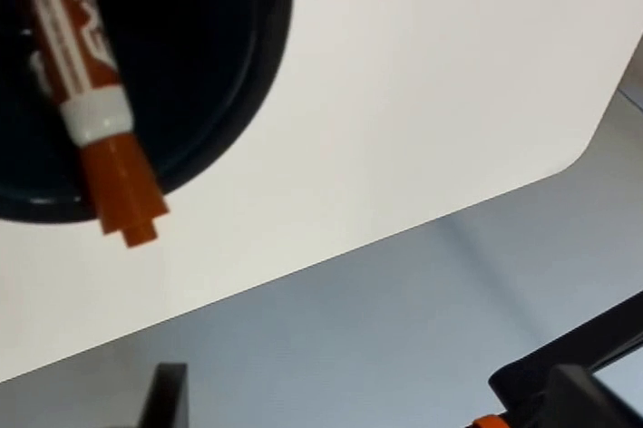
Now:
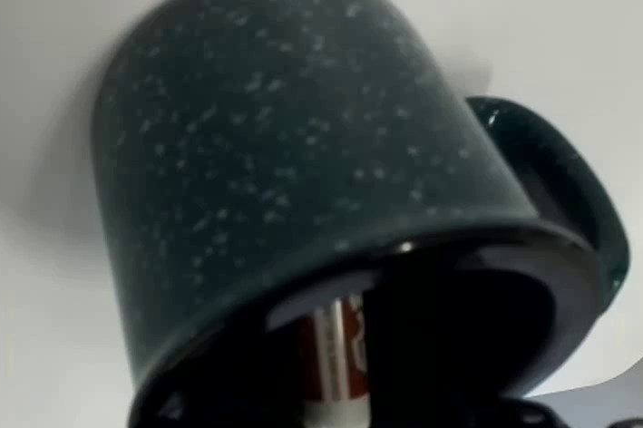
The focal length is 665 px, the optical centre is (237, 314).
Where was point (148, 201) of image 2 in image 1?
out of view
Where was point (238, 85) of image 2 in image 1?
out of view
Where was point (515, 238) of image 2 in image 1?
out of view
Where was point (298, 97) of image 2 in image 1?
out of view
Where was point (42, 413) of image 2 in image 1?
out of view
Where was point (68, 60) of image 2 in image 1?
out of view
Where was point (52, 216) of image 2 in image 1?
out of view
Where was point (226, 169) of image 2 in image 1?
out of view
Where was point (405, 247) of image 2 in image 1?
out of view
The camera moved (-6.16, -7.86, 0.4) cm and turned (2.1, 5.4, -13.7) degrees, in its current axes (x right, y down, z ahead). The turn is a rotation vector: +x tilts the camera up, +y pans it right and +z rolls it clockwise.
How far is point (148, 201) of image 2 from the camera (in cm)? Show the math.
In image 1: out of view, so can't triangulate
Estimated depth ≈ 13.4 cm
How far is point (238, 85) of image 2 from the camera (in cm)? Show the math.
In image 1: out of view, so can't triangulate
Estimated depth ≈ 13.0 cm
